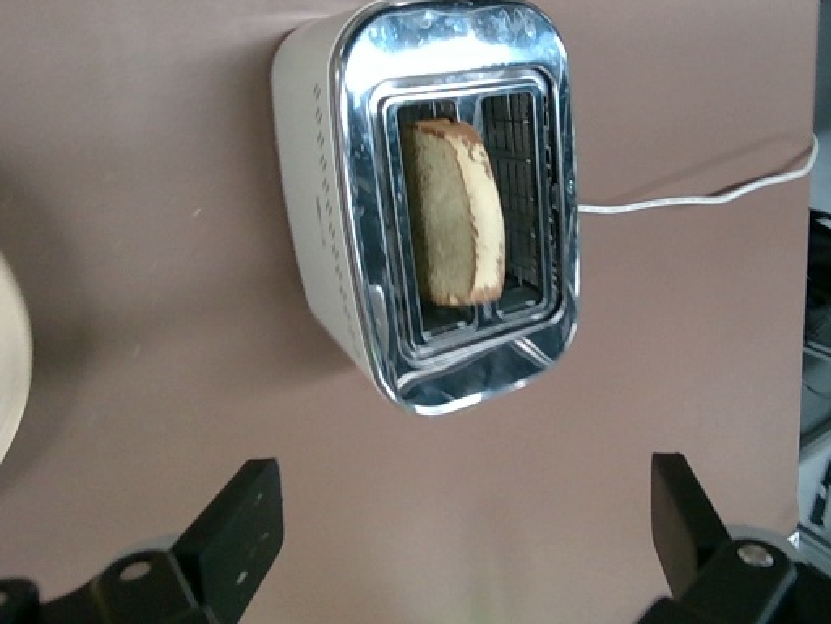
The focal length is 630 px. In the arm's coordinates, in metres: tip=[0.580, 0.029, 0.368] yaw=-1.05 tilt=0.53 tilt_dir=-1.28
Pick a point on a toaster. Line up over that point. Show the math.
Toaster: pixel (475, 57)
Where the gripper would land: (248, 220)
Offset right in the image ≈ 0.105 m
Offset up in the image ≈ 0.113 m
Image right, in the arm's axes = (cos(yaw), sin(yaw)) = (cos(-1.05), sin(-1.05)) = (0.498, -0.867)
Image up, in the arm's axes = (-sin(yaw), cos(yaw)) = (0.867, 0.498)
Move = offset right * image right + offset up * image up = 0.105 * (0.498, -0.867) + 0.113 * (0.867, 0.498) = (0.150, -0.035) m
Target = tip + move = (0.580, 0.029) + (0.150, -0.035) = (0.730, -0.006) m
Distance to move = sqrt(0.150^2 + (-0.035)^2) = 0.154 m
Lined up already (within 0.02 m)? 0.154 >= 0.02, so no
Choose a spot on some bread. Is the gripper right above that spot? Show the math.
Bread: pixel (452, 193)
Where the gripper would land: (248, 220)
Offset right in the image ≈ 0.080 m
Offset up in the image ≈ 0.041 m
Image right, in the arm's axes = (cos(yaw), sin(yaw)) = (cos(-1.05), sin(-1.05)) = (0.498, -0.867)
Image up, in the arm's axes = (-sin(yaw), cos(yaw)) = (0.867, 0.498)
Move = offset right * image right + offset up * image up = 0.080 * (0.498, -0.867) + 0.041 * (0.867, 0.498) = (0.075, -0.049) m
Target = tip + move = (0.580, 0.029) + (0.075, -0.049) = (0.655, -0.020) m
Distance to move = sqrt(0.075^2 + (-0.049)^2) = 0.090 m
Lined up (within 0.02 m)? 0.090 >= 0.02, so no
